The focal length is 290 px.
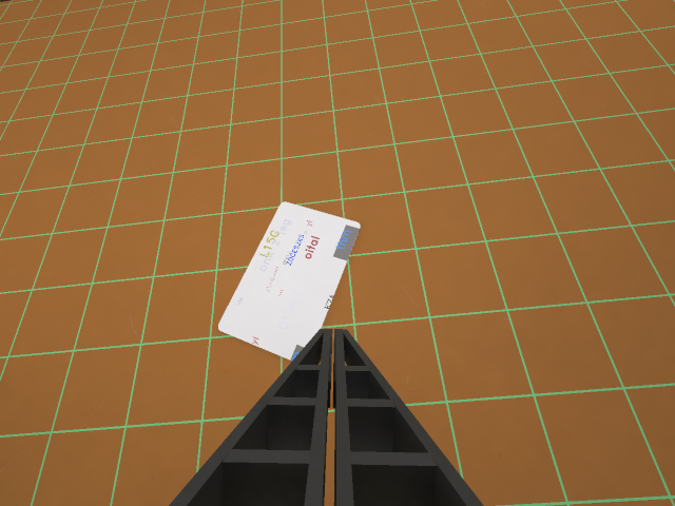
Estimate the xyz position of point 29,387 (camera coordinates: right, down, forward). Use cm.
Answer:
(-16.5, 7.2, 15.5)

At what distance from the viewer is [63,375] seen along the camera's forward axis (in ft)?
0.512

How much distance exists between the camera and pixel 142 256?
18.1 centimetres

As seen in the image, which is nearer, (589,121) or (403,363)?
(403,363)

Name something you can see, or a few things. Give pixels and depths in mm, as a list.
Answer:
- card (290, 280): 164 mm

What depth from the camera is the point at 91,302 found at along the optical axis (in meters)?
0.172

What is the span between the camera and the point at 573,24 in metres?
0.227

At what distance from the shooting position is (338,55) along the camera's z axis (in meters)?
0.239

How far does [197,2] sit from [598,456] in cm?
45.4

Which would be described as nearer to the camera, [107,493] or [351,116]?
[107,493]

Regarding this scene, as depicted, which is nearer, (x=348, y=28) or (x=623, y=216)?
(x=623, y=216)

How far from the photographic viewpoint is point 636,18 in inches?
8.79

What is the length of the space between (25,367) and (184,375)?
0.093 meters

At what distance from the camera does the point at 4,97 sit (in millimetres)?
260

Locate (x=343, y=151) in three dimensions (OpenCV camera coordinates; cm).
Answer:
(0.4, -7.0, 19.9)

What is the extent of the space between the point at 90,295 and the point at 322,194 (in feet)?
0.501

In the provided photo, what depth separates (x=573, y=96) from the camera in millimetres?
199

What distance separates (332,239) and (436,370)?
0.088 meters
